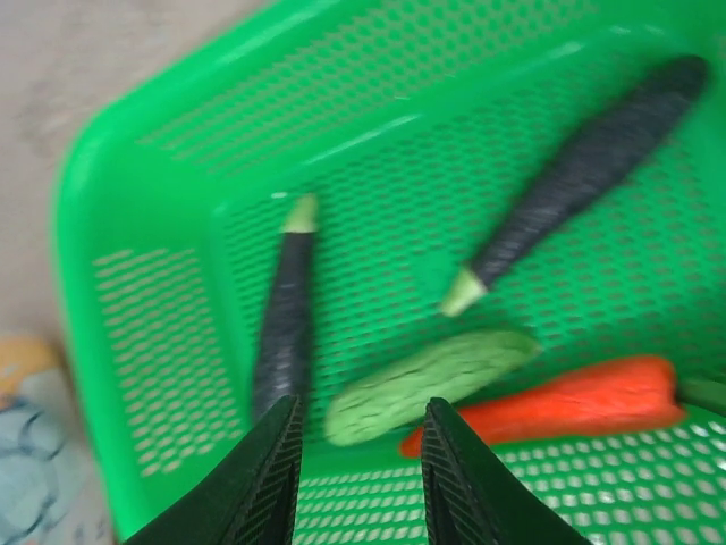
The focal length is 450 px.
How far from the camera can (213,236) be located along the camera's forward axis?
0.32 metres

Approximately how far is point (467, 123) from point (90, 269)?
0.23 metres

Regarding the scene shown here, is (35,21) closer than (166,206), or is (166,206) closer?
(166,206)

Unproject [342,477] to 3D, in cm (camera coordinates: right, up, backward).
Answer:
(-1.1, -12.7, -27.3)

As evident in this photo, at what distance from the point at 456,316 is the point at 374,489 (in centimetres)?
10.8

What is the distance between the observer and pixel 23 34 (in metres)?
0.41

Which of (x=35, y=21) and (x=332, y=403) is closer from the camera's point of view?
(x=332, y=403)

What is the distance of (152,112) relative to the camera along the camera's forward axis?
0.23 m

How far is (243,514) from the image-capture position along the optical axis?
2.39 inches

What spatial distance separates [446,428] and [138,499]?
0.763 ft

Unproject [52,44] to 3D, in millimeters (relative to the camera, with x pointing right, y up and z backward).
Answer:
(-272, 199, -392)

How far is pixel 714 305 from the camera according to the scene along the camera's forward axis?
21.4 centimetres

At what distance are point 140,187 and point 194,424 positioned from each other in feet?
0.49

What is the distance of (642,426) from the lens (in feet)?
0.65

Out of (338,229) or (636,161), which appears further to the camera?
(338,229)

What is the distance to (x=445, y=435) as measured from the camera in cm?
7.9

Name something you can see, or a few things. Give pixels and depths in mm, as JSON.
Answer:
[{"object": "orange carrot", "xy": [567, 396], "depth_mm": 213}, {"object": "green cucumber", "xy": [437, 380], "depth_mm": 232}]

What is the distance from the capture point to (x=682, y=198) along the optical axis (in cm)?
21.9
